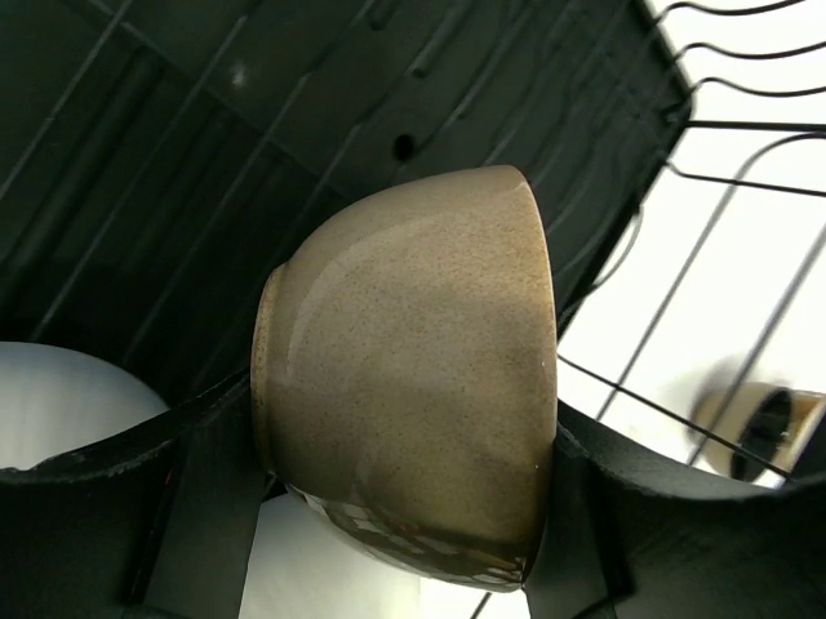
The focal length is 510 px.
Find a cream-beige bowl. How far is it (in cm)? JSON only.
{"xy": [405, 344], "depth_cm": 9.8}
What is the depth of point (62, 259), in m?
0.178
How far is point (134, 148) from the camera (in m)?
0.181
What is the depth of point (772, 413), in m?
0.526
